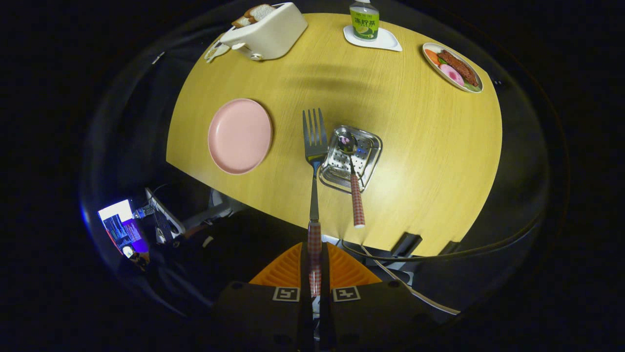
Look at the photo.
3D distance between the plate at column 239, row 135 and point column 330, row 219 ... 323 mm.
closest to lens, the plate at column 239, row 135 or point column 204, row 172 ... The plate at column 239, row 135.
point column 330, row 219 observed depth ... 355 mm.
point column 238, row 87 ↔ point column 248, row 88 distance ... 41 mm.
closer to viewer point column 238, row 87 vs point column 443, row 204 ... Point column 443, row 204.
